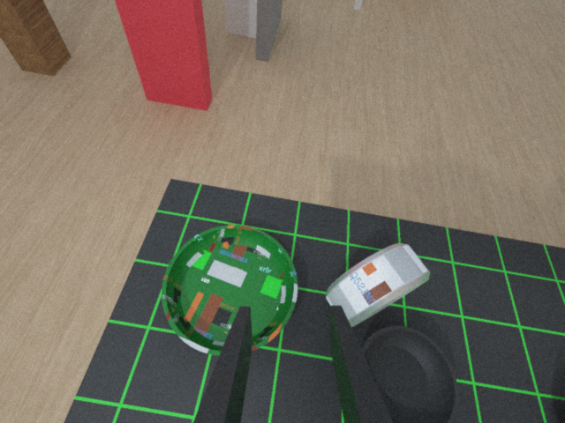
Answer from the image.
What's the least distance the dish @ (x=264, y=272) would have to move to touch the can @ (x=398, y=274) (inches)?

1.0

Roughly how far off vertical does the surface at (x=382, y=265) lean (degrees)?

79

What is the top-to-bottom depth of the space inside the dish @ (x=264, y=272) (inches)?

0.7

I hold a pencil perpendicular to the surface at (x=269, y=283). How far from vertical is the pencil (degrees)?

0

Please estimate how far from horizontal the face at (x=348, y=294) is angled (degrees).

59

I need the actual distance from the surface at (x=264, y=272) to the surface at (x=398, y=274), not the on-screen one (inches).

5.1

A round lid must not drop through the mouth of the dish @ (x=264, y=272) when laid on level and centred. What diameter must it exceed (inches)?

4.5

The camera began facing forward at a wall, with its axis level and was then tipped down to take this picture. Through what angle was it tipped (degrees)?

57

